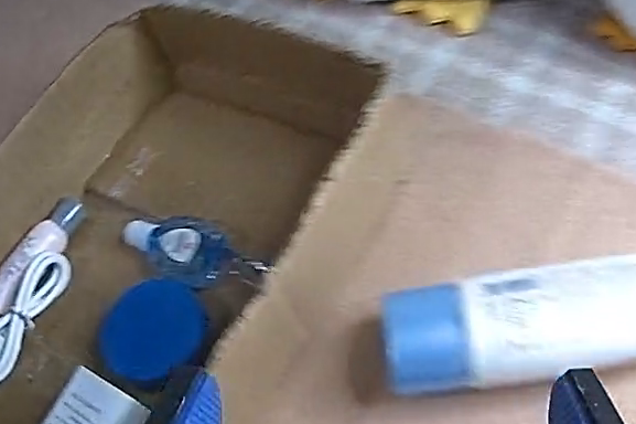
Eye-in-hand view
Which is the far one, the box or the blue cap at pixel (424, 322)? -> the box
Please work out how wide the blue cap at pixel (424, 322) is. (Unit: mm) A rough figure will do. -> 31 mm
